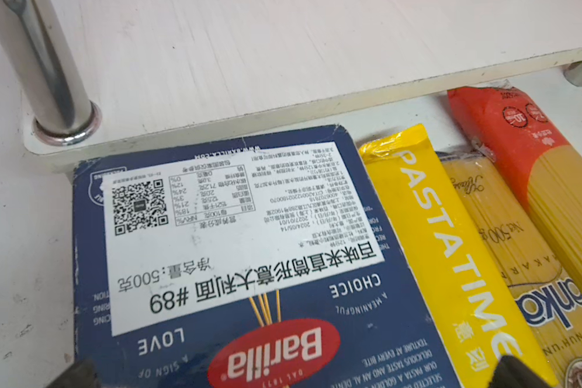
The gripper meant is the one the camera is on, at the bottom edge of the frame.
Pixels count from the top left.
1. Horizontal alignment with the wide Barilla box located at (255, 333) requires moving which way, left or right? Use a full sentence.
To center on the wide Barilla box located at (255, 333), the arm must translate left.
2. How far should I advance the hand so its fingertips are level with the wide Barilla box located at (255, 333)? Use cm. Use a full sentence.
Only counting the approach direction, the wide Barilla box located at (255, 333) is forward of the fingertip plane by 4.5 cm.
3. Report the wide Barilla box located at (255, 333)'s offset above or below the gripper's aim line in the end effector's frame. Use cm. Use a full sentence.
The up/down offset of the wide Barilla box located at (255, 333) from the tool axis, in the gripper's frame, is 3.7 cm down.
